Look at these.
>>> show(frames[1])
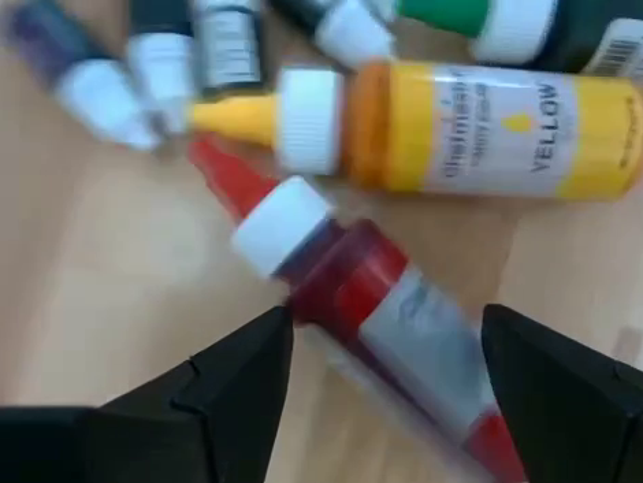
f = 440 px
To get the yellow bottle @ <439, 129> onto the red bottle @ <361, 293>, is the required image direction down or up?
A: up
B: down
B
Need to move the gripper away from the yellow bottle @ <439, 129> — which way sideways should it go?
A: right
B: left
B
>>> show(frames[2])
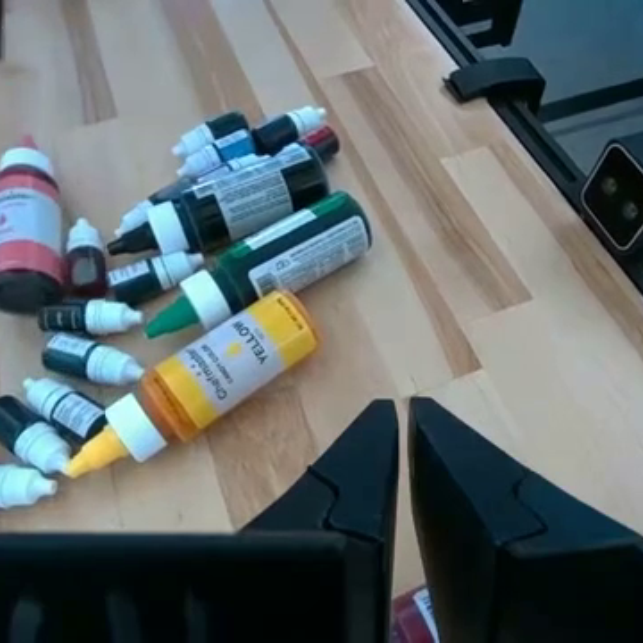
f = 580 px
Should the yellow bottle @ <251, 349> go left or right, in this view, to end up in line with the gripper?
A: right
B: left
A
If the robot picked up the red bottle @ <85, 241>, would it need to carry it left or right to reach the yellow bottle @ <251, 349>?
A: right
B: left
A
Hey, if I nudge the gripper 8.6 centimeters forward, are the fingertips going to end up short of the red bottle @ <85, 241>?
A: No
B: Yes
B
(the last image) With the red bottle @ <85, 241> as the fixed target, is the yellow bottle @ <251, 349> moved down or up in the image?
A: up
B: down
A
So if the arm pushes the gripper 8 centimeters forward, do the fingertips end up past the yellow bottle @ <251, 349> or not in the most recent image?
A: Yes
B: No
B
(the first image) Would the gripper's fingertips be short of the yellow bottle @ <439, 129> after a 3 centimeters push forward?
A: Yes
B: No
B
